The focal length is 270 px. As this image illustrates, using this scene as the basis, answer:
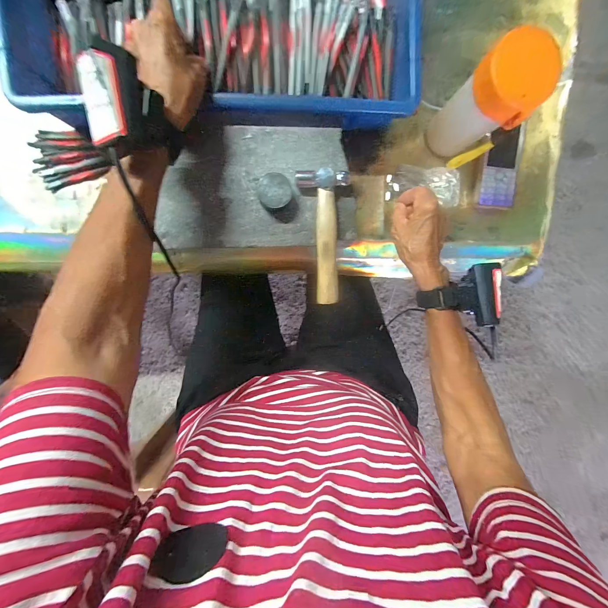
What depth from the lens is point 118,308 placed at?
0.205 meters

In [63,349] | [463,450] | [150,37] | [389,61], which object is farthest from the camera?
[389,61]

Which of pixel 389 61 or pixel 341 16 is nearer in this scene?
pixel 341 16

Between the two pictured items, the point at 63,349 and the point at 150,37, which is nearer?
the point at 63,349

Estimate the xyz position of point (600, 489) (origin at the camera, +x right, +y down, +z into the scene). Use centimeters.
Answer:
(125.0, 78.0, 114.9)

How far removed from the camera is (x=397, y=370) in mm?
454

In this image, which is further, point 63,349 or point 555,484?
point 555,484

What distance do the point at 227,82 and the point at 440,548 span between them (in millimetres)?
455

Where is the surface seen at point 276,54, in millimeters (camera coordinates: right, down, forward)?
(-31, -277, 303)

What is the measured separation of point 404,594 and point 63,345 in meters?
0.250

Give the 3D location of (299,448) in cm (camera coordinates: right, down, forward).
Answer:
(-0.4, 13.1, 24.6)

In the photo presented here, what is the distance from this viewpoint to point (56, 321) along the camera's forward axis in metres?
0.179

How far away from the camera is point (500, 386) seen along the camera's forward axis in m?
1.058

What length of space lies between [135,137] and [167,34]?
0.110 m

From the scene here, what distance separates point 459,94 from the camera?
31.7 cm

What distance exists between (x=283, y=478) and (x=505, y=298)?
3.688 ft

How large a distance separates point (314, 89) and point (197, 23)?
134 millimetres

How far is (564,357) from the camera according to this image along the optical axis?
1.061 meters

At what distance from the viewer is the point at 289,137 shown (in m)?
0.309

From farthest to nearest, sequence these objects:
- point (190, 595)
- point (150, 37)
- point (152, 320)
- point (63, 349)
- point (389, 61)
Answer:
1. point (152, 320)
2. point (389, 61)
3. point (150, 37)
4. point (63, 349)
5. point (190, 595)

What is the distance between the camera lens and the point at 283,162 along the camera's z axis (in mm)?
313

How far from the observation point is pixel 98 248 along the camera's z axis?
0.202 metres

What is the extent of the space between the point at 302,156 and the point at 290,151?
0.014 m
